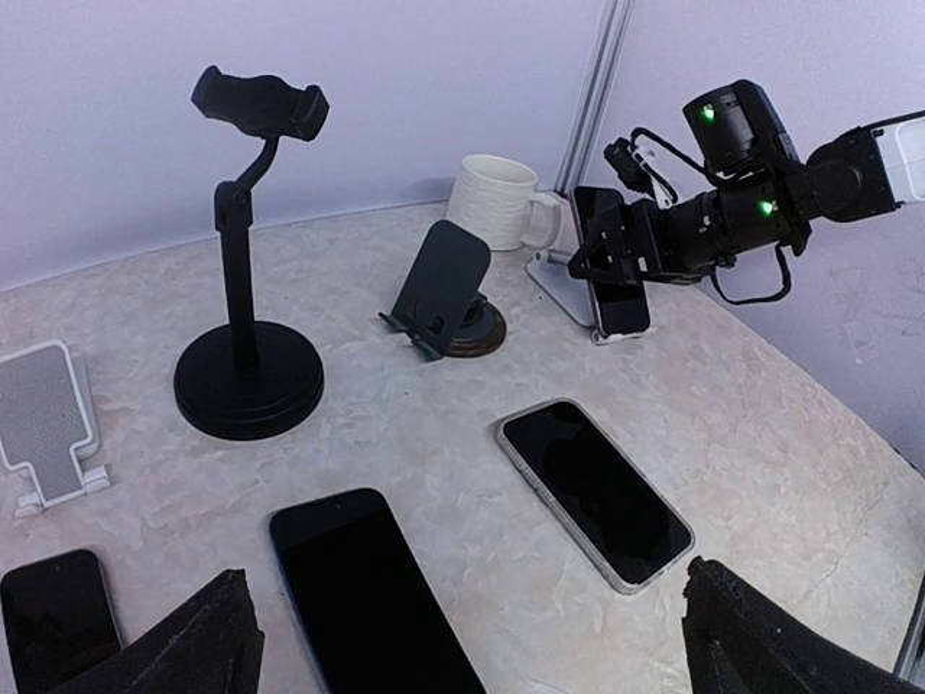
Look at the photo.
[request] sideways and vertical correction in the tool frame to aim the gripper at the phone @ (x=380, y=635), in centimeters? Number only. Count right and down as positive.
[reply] -4.2, 14.2
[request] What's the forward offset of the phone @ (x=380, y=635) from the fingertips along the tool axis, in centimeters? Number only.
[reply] 7.8
